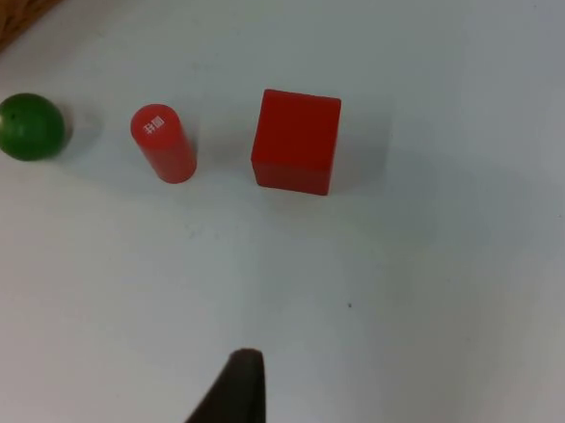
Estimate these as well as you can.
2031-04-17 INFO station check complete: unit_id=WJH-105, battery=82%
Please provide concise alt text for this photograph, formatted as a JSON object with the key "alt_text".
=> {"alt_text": "A green ball, a red cylinder and a red cube, seen from above"}
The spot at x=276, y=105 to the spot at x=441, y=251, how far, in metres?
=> 0.139 m.
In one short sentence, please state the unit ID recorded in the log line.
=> The recorded unit ID is WJH-105.
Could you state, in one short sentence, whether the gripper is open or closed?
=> This cannot be determined, as too little of the gripper is visible.
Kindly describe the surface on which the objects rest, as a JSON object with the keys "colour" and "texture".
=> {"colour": "pale grey-white", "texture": "smooth and mostly plain"}
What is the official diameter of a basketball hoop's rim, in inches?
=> 18 inches
